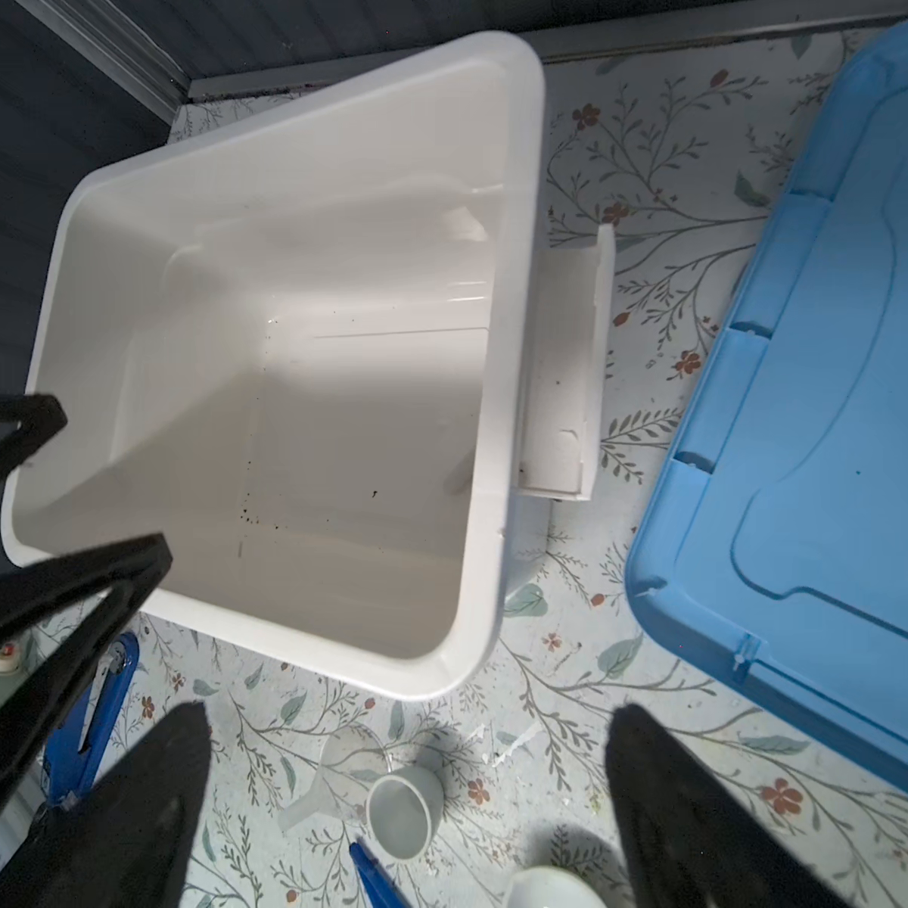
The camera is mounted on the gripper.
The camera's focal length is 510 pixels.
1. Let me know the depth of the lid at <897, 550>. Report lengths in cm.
~24 centimetres
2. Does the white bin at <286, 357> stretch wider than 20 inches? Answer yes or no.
no
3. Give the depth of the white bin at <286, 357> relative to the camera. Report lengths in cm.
~46 centimetres
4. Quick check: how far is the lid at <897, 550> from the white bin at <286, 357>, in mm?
~422 millimetres
